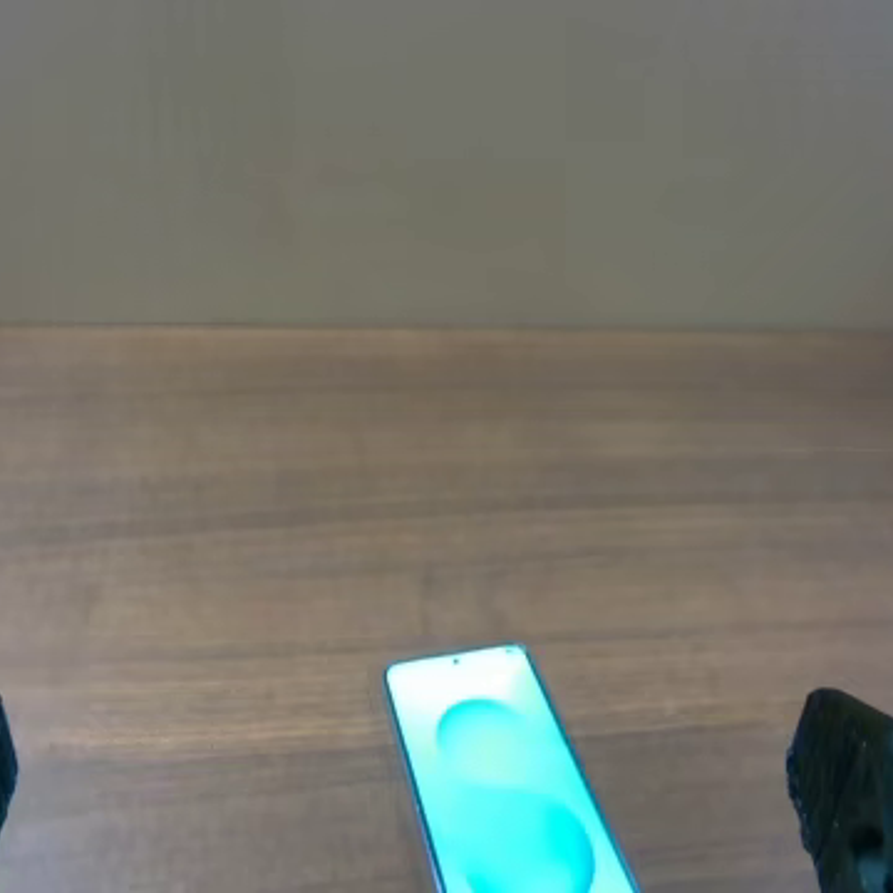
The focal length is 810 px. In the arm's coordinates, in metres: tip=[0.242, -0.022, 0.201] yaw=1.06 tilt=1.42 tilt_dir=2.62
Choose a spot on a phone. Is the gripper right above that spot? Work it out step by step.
Phone: pixel (509, 814)
Where the gripper would land: below the picture
Gap right in the picture ≈ 0.054 m
Gap up in the picture ≈ 0.114 m
Picture right, in the arm's axes = (cos(yaw), sin(yaw)) = (cos(1.06), sin(1.06)) = (0.489, 0.872)
Picture up, in the arm's axes = (-sin(yaw), cos(yaw)) = (-0.872, 0.489)
Move = gap right × picture right + gap up × picture up = 0.054 × (0.489, 0.872) + 0.114 × (-0.872, 0.489) = (-0.073, 0.103) m
Goal = tip + move = (0.242, -0.022) + (-0.073, 0.103) = (0.169, 0.081) m
Distance to move = √((-0.073)² + 0.103²) = 0.126 m
Lined up (within 0.02 m)? 0.126 ≥ 0.02, so no
